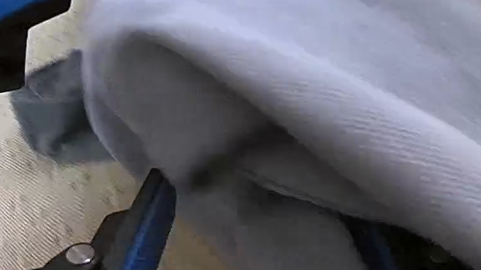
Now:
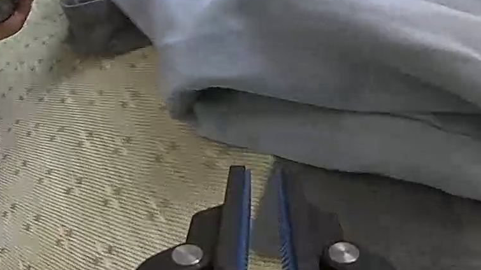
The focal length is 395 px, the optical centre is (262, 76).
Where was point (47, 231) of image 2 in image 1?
out of view
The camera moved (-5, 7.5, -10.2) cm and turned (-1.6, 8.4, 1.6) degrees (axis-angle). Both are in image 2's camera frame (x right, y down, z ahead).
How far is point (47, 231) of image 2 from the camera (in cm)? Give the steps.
Match in image 1: out of view, so can't triangulate
Estimated depth ≈ 24.2 cm
